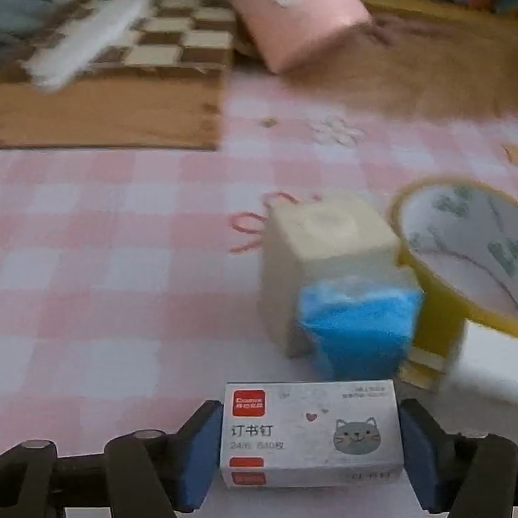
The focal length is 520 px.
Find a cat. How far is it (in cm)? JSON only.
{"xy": [356, 438], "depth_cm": 13.4}
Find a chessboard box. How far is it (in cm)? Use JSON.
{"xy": [153, 88], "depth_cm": 25.8}
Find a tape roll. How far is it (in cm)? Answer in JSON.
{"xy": [487, 263], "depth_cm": 24.5}
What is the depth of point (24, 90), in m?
0.242
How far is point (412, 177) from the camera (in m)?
0.301
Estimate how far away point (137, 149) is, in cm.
28.1
